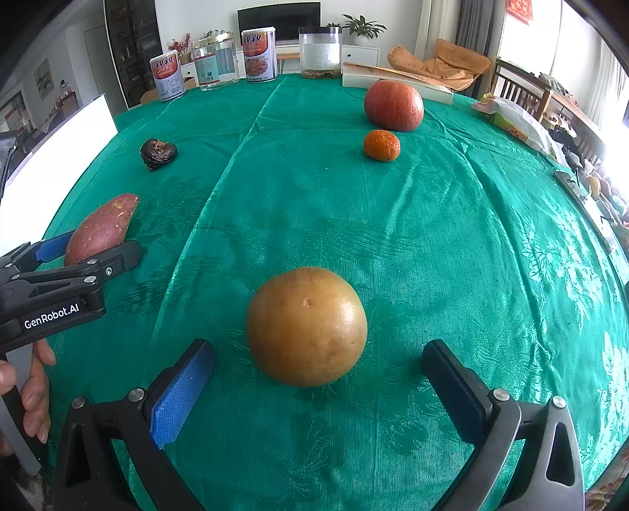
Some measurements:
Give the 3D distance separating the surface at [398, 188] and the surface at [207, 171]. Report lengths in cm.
around 16.1 cm
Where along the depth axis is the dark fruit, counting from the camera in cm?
around 19.4 cm
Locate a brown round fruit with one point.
[307, 326]
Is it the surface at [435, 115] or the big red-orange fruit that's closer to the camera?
the big red-orange fruit
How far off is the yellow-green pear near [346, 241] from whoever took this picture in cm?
not found
